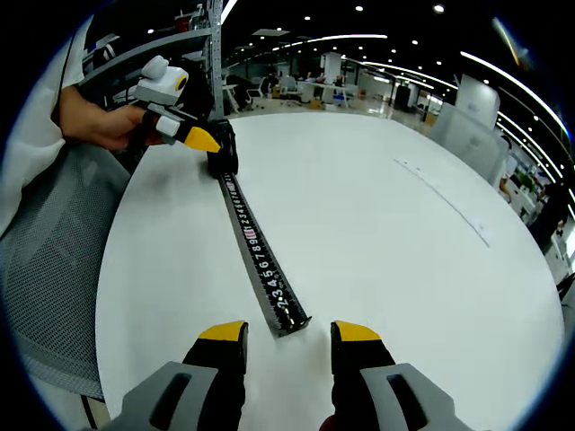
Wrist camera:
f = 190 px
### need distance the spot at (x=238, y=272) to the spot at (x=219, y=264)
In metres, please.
0.022 metres.

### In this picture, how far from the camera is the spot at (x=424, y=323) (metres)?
0.136 metres.

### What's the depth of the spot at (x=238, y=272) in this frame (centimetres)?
17.0 centimetres.

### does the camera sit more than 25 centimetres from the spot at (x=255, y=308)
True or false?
False.

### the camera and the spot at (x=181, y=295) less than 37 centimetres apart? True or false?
True.

